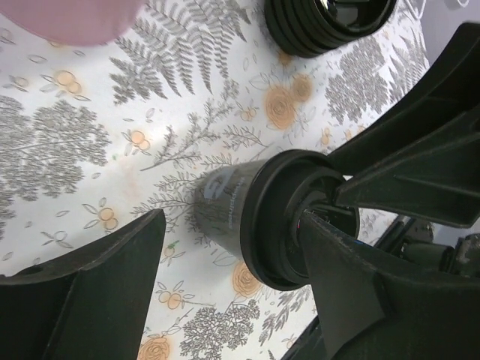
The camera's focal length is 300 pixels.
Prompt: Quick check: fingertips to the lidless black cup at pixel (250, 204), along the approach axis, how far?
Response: 0.014 meters

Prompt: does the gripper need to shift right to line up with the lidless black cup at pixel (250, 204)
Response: yes

